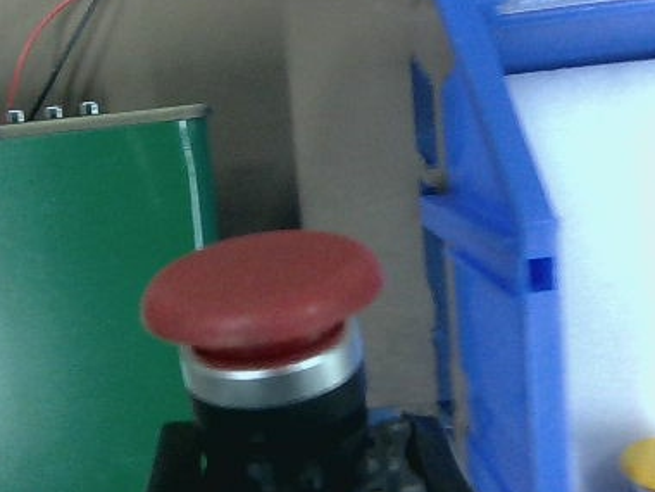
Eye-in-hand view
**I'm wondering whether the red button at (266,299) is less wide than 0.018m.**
No

